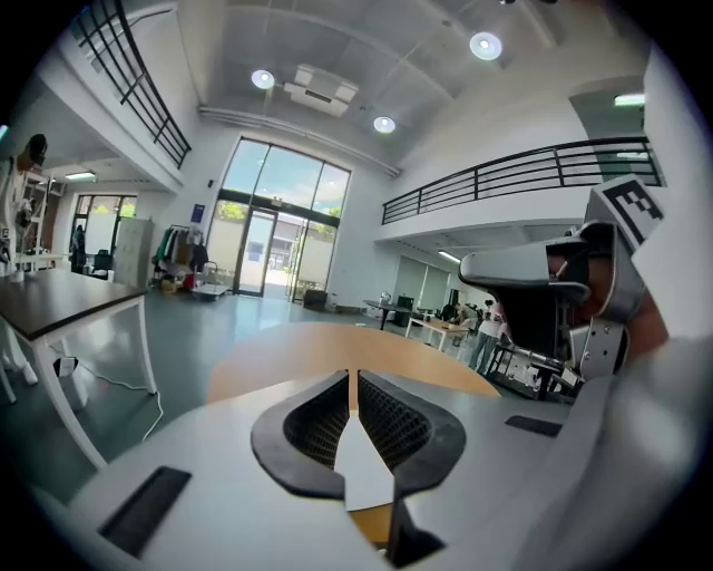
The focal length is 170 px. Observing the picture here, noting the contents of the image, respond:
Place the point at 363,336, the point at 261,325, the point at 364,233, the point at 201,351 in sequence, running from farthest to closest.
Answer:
the point at 364,233 > the point at 261,325 > the point at 201,351 > the point at 363,336

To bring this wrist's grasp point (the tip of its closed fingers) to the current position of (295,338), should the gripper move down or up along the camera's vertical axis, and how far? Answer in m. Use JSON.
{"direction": "down", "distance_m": 0.144}

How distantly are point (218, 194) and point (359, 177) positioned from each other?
3.701 m

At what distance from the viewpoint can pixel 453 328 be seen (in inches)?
111.93

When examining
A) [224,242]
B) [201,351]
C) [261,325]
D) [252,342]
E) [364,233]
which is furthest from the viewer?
[364,233]

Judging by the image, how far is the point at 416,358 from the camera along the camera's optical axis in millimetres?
674

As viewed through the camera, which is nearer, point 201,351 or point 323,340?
point 323,340

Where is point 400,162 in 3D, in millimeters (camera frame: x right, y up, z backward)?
(1372, 3706, -4096)

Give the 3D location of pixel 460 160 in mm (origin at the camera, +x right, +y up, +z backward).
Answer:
(2109, 2557, -2483)

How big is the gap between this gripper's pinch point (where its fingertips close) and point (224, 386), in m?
0.389

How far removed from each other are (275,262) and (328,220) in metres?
1.772

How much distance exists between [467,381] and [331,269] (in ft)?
13.504

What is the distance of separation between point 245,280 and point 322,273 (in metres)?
1.973

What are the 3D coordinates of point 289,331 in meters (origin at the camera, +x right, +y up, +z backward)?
(-0.278, -0.181, -0.698)

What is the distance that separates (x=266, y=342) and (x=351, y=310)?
13.907 feet

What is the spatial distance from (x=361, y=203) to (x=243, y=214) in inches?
122.30

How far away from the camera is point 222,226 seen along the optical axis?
3262 mm

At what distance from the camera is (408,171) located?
3849mm

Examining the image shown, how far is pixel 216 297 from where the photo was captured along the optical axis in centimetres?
297.2

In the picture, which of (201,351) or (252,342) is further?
(201,351)

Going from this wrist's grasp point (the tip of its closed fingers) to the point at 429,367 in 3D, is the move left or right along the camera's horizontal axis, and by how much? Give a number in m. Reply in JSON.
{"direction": "right", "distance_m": 0.297}

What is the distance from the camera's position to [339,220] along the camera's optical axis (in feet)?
14.534

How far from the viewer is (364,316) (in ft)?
15.182

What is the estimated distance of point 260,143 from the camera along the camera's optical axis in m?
3.176

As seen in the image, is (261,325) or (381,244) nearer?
(261,325)

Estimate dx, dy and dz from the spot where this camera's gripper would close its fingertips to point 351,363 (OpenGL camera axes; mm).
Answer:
(-13, -199, -446)

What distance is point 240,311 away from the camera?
268.0 cm
